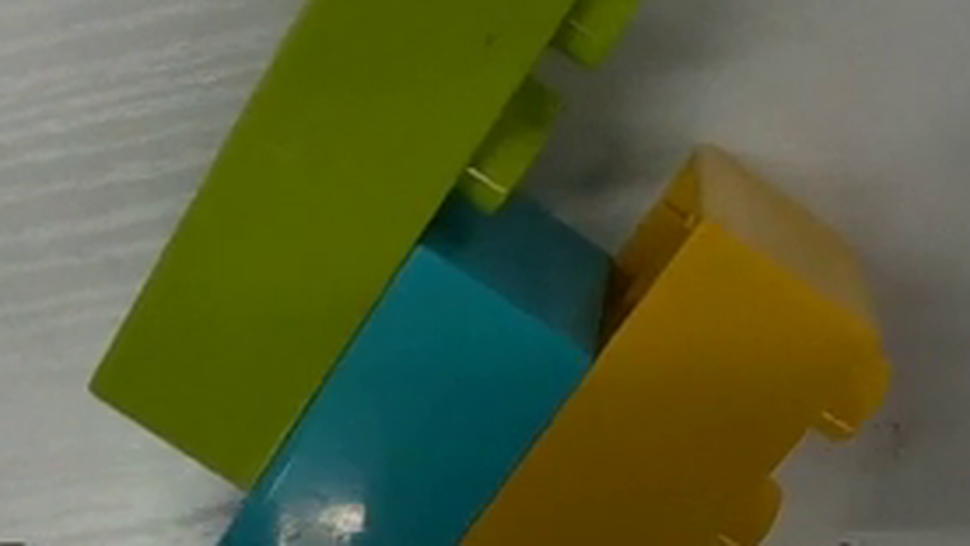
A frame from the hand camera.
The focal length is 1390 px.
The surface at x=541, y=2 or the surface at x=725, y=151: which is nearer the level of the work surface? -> Of the surface at x=541, y=2 and the surface at x=725, y=151, the surface at x=725, y=151 is lower.
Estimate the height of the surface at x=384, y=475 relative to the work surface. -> The surface at x=384, y=475 is 0.03 meters above the work surface.
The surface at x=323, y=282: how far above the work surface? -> Relative to the work surface, the height of the surface at x=323, y=282 is 0.03 meters.
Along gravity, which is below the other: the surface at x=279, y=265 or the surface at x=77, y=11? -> The one that's lower is the surface at x=77, y=11.
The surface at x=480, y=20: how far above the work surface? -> The surface at x=480, y=20 is 0.03 meters above the work surface.
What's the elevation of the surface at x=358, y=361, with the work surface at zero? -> Relative to the work surface, the height of the surface at x=358, y=361 is 0.03 meters.
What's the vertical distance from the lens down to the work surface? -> The camera is 0.15 meters above the work surface.
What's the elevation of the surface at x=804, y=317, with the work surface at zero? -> Relative to the work surface, the height of the surface at x=804, y=317 is 0.03 meters.
